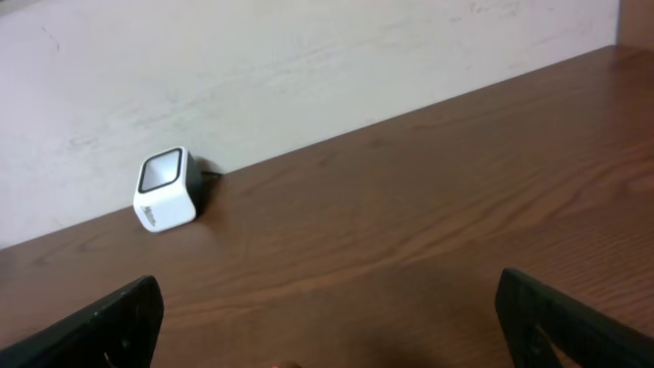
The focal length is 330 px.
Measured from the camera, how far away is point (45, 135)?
557 mm

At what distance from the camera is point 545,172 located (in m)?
0.346

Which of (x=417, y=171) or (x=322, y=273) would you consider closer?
(x=322, y=273)

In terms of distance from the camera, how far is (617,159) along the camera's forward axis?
1.075 feet

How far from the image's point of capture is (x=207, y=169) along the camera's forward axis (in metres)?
0.605

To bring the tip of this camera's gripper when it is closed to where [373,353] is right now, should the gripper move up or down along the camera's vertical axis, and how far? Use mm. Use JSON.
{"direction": "down", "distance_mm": 93}

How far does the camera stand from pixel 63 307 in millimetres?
426

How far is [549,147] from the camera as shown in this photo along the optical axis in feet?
1.237

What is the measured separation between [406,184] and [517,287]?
1.074ft

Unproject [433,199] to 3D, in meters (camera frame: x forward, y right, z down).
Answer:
(0.368, 0.122, 0.019)

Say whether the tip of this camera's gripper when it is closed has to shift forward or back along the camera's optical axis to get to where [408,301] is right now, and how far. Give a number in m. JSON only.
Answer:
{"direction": "forward", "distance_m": 0.179}

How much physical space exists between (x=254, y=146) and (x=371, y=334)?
0.409m

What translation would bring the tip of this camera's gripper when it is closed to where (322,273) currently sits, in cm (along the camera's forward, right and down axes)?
(23.7, -0.1, 5.6)

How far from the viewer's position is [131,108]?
0.544 metres

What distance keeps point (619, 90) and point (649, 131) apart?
11.2 centimetres

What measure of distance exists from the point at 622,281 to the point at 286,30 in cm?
48.3

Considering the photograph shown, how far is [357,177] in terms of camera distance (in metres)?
0.458

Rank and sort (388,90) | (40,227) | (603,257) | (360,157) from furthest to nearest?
(40,227), (388,90), (360,157), (603,257)

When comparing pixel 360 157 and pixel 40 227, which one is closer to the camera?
pixel 360 157

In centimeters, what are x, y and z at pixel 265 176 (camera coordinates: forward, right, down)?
(55.3, -9.8, -1.0)

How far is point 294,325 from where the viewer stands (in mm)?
291

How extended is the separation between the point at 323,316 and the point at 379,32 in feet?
1.379

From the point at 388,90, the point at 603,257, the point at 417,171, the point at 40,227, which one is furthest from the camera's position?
the point at 40,227

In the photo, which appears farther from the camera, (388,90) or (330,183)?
(388,90)

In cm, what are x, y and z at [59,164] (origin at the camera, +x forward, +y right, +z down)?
(58.4, -47.0, -3.3)

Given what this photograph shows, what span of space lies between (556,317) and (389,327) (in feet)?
0.678

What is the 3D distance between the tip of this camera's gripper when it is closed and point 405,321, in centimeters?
19.2
